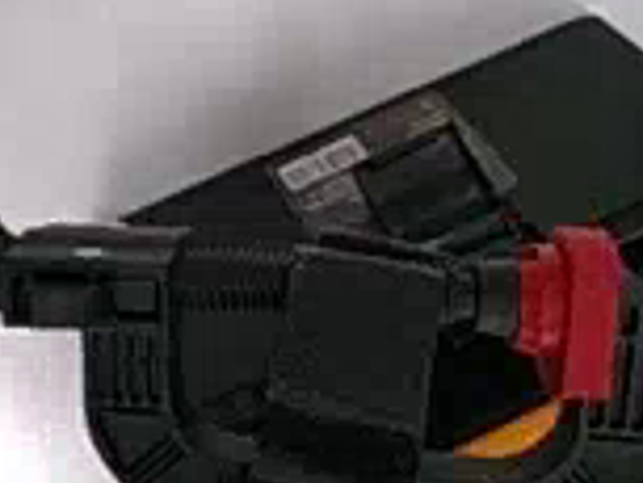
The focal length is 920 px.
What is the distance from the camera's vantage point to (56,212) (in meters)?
0.468

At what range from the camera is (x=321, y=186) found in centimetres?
49.8

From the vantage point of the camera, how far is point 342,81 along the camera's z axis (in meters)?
0.510

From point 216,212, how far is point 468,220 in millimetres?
129

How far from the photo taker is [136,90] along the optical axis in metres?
0.436

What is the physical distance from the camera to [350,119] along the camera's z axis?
0.535 meters

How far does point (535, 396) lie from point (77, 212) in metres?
0.312

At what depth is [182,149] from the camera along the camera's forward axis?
482 millimetres

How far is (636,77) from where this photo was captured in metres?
0.537

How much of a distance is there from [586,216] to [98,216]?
24.7cm

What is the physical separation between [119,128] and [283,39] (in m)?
0.093

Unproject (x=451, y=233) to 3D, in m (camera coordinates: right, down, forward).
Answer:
(0.060, -0.004, 0.468)

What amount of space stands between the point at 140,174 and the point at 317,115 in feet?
0.349

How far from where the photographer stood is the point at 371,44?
500mm

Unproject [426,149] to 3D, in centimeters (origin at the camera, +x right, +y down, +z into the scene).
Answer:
(5.1, -4.8, 49.5)

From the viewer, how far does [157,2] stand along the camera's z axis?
0.404 meters

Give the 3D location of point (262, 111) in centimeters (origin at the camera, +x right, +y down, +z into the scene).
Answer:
(-3.3, -7.0, 49.3)
